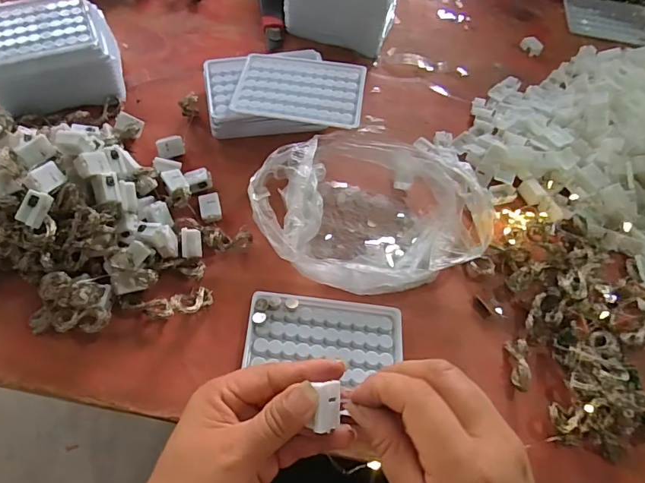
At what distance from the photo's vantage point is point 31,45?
0.430m

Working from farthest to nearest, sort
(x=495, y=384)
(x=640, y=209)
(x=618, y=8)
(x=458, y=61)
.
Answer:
(x=618, y=8)
(x=458, y=61)
(x=640, y=209)
(x=495, y=384)

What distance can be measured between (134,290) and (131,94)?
0.257 m

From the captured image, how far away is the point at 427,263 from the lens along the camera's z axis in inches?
16.04

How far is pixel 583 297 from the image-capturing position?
0.408 m

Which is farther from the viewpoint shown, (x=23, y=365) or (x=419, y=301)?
(x=419, y=301)

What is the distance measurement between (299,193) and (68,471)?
711mm

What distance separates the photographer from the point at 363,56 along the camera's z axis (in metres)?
0.589

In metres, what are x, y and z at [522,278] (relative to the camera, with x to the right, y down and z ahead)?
(0.182, 0.034, 0.427)

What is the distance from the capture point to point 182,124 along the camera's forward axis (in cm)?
48.4

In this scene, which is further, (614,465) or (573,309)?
(573,309)

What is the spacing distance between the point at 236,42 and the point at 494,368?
1.592 feet

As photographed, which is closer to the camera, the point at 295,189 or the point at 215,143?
the point at 295,189

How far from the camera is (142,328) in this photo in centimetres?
37.0

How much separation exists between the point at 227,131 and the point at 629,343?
0.432m

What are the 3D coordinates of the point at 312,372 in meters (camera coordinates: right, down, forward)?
(-0.007, 0.077, 0.265)

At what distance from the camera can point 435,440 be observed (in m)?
0.210

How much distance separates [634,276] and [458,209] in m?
0.187

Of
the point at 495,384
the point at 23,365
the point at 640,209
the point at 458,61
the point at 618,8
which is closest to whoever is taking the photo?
the point at 23,365

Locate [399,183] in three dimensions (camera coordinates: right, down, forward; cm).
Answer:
(8.0, -6.1, 48.0)

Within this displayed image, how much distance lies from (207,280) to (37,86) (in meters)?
0.286

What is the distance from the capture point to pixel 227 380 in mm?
264

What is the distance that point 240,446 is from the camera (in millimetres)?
238
